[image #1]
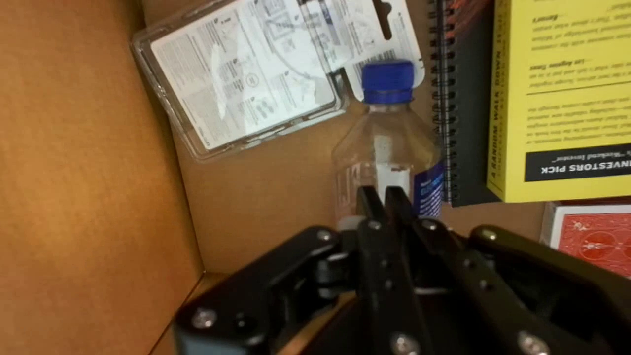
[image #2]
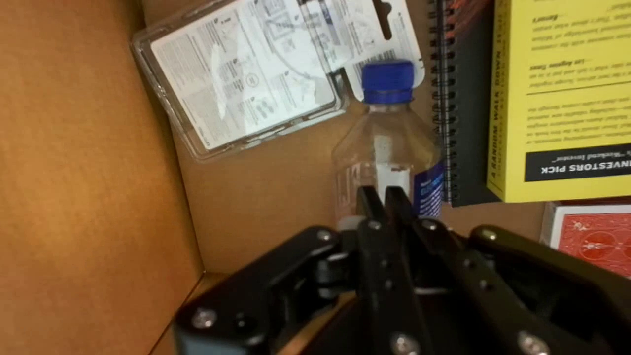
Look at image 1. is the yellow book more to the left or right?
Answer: right
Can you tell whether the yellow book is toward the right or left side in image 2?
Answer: right
